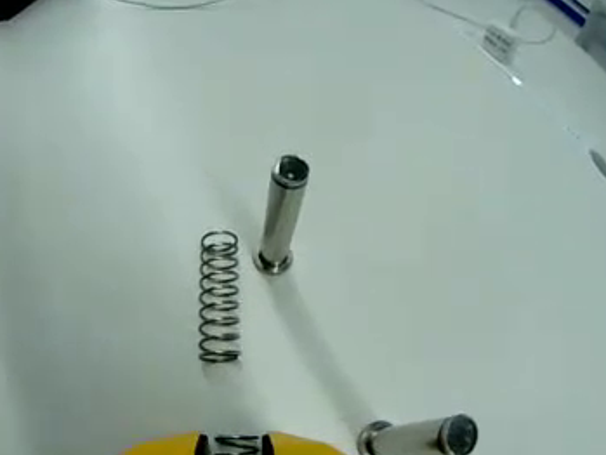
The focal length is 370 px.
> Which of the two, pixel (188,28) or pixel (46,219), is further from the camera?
Pixel (188,28)
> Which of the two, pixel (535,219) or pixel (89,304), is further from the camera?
Pixel (535,219)
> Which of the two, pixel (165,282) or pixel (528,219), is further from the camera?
Pixel (528,219)
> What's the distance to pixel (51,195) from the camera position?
15.6 cm
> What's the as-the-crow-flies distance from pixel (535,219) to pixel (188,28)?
29.6 cm
